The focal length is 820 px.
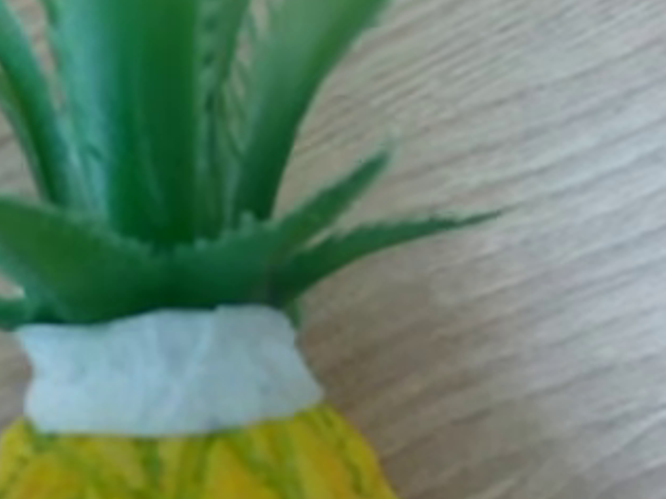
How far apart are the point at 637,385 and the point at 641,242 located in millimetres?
22

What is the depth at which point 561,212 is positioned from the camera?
0.129m

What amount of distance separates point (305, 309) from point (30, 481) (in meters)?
0.057

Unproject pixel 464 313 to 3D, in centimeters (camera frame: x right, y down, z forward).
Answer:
(2.0, 1.0, 12.8)

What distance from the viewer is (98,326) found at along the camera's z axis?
85 mm

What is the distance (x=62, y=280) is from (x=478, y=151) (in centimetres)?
7.2

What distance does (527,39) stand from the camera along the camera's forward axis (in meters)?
0.132

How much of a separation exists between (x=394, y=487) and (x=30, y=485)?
6.2 cm

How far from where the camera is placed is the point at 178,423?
0.081 meters

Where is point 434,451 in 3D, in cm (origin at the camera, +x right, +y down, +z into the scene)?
(1.6, 3.1, 12.5)

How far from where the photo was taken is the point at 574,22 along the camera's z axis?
5.21 inches

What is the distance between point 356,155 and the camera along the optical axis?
0.427 ft

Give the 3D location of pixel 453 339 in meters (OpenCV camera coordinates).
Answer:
(0.019, 0.014, 0.127)

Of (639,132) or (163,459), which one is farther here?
(639,132)

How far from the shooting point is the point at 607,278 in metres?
0.128

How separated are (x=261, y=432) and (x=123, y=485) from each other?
0.015m

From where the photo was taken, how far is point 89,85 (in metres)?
0.079

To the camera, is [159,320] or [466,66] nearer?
[159,320]

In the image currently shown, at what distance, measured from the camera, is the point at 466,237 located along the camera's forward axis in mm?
129

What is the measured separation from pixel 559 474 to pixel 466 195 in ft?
0.149
